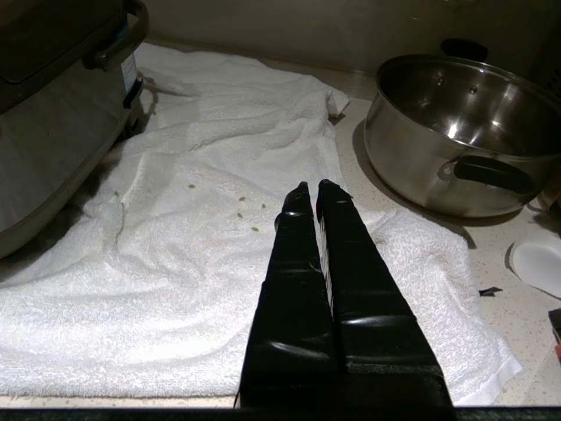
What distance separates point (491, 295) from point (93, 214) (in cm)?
41.6

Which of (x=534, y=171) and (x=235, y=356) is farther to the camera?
(x=534, y=171)

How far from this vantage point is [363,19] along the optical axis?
608mm

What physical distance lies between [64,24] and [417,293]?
35.5cm

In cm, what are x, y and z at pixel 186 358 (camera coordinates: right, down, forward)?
(-7.6, 11.9, 30.6)

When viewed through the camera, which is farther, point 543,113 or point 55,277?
point 543,113

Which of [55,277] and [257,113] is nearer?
[55,277]

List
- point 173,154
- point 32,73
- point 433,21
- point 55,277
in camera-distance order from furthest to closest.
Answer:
point 433,21 → point 173,154 → point 55,277 → point 32,73

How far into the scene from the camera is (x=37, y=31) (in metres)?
0.289

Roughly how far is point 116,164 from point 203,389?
11.12 inches

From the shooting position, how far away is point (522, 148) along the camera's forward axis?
0.503 m

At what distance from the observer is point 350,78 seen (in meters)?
0.669

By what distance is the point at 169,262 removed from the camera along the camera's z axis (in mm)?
364

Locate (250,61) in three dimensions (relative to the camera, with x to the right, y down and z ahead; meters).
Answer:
(-0.050, -0.255, 0.649)

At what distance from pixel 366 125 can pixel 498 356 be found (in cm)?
30.9

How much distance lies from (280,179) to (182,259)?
0.166 m

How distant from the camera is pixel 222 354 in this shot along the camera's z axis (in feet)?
1.009

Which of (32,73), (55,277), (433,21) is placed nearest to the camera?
(32,73)

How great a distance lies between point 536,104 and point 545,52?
14.4 centimetres

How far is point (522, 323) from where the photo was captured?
0.362 meters

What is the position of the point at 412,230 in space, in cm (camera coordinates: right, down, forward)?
(11.1, 1.7, 31.4)

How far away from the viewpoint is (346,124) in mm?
596

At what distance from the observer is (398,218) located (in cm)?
33.4
